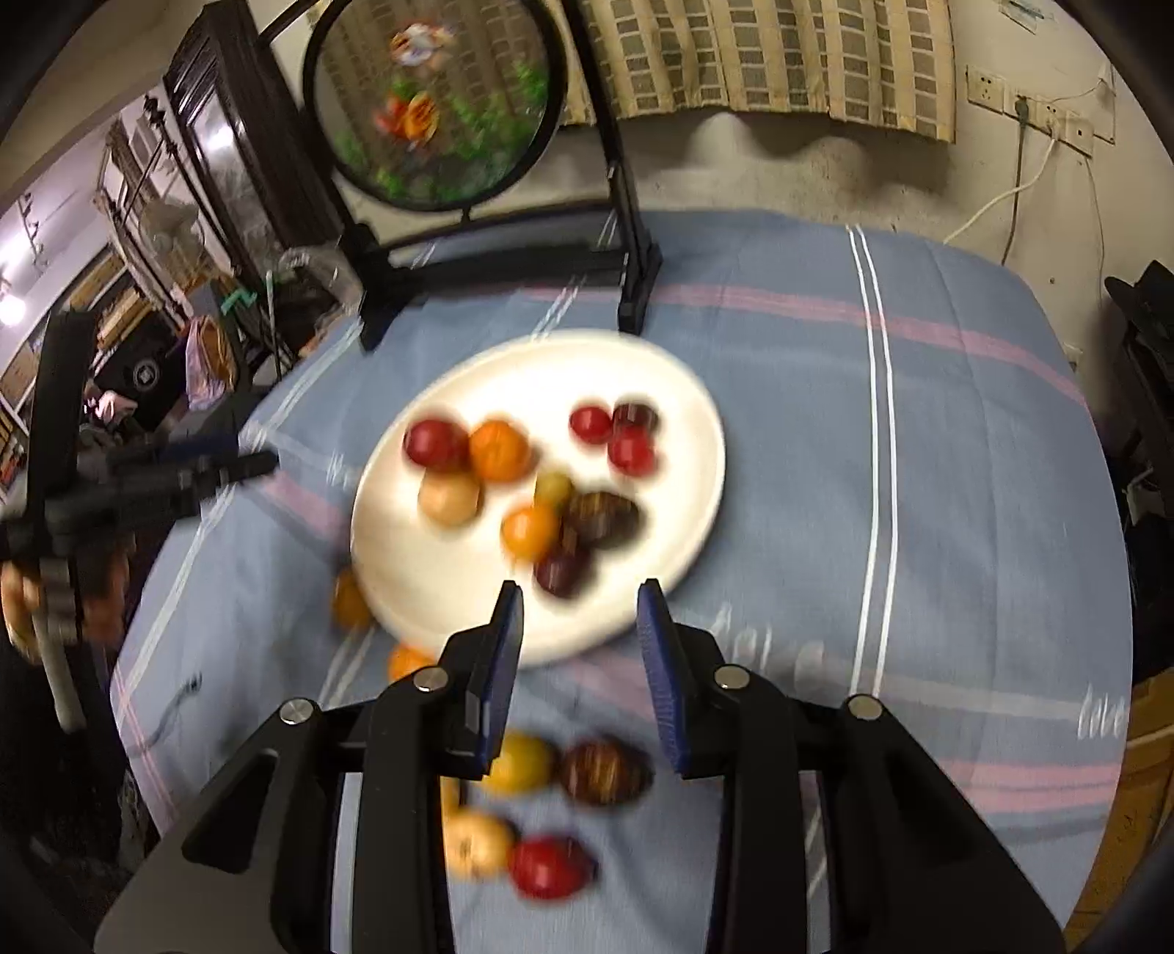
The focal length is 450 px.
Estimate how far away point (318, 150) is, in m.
0.346
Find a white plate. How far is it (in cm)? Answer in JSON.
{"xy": [683, 456], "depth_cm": 27.5}
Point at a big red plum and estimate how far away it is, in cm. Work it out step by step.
Pixel: (435, 442)
Edge pixels: (435, 416), (435, 472)
Apparent size = 472 - 416 = 56 px
Physical size: about 3.5 cm
Distance from the camera = focal length * physical size / apparent size = 450 * 3.5 / 56 = 28.1 cm
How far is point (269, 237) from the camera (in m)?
1.178
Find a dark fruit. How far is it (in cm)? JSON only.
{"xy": [606, 773], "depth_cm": 17.7}
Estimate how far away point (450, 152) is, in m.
0.341
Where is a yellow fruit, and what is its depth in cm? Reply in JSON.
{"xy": [519, 764], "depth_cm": 17.7}
